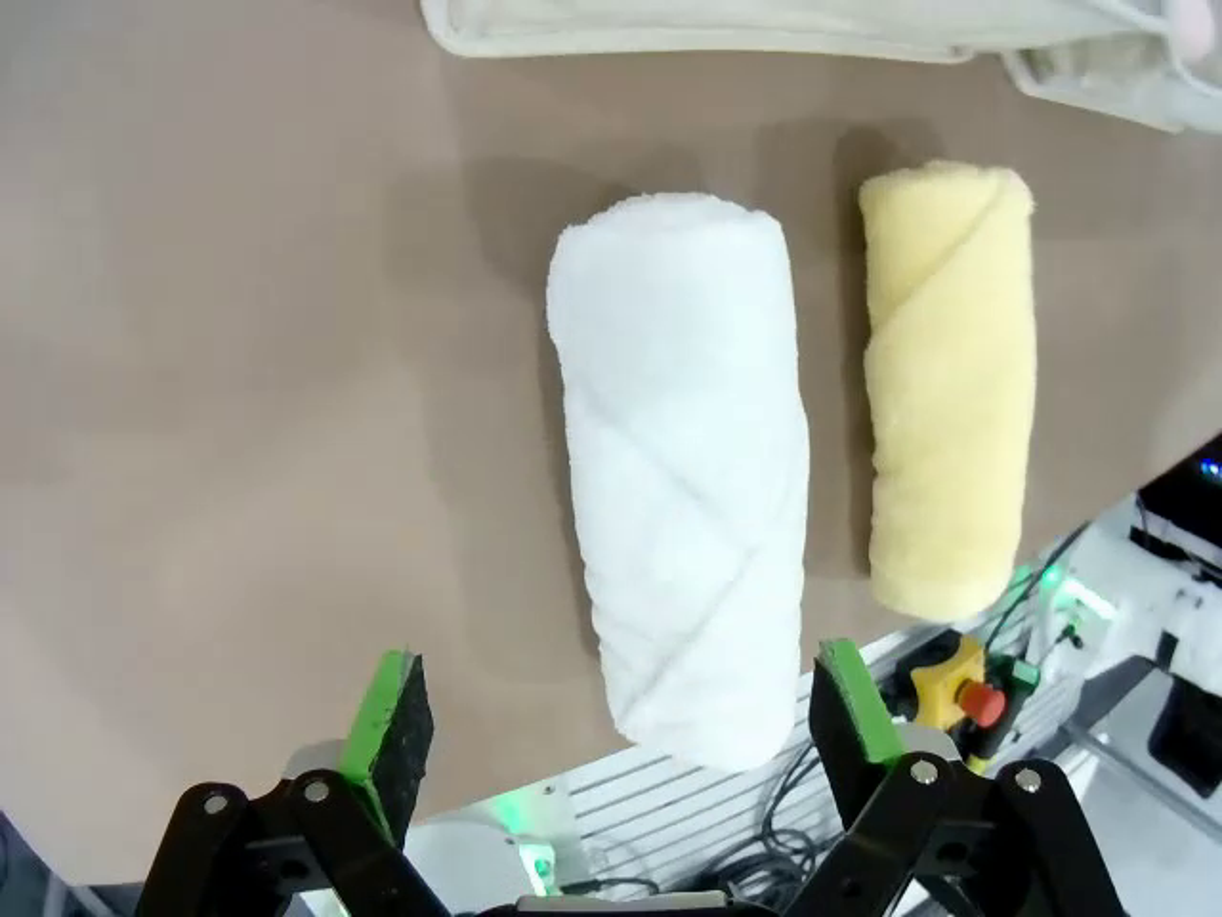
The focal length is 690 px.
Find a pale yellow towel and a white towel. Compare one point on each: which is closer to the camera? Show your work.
Pale yellow towel: pixel (949, 381), depth: about 27.1 cm
White towel: pixel (688, 480), depth: about 21.6 cm
Comparison: 21.6 < 27.1
Closer: white towel
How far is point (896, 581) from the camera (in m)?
0.320
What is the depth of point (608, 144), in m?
0.245
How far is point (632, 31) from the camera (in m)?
0.217
